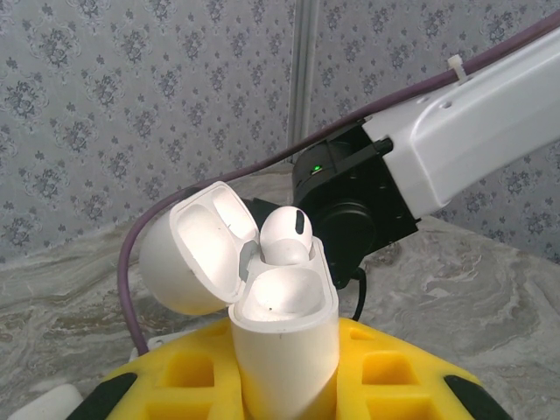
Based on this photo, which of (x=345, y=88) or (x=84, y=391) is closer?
(x=84, y=391)

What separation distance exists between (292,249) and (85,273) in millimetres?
523

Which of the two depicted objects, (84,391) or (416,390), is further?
(84,391)

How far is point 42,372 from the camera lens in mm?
365

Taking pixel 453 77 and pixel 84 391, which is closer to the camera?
pixel 453 77

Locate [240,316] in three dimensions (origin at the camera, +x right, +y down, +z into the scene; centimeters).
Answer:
(-0.8, 2.0, 6.5)

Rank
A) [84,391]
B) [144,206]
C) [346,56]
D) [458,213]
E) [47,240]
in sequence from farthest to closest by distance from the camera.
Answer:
1. [346,56]
2. [458,213]
3. [144,206]
4. [47,240]
5. [84,391]

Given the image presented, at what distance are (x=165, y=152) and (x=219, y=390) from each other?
67.7cm

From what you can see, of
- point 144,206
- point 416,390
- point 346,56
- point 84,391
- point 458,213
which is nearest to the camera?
point 416,390

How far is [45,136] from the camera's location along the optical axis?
516 millimetres

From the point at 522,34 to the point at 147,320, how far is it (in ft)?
1.510

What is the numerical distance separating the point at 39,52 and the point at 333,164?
501mm

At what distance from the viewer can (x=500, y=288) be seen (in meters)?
0.528

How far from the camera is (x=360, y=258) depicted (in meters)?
0.198

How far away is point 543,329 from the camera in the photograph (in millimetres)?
458

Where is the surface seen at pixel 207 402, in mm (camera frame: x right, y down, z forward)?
(-13, 32, 58)

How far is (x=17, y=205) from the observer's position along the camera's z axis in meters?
0.518

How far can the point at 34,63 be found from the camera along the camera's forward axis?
47.5 cm

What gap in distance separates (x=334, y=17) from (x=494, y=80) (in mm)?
720

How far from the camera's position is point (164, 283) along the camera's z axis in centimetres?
7.8

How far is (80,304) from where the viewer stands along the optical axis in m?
0.452

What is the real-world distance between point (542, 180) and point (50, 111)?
0.841 metres

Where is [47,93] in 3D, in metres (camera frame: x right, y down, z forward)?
(-0.347, -0.172, 0.498)
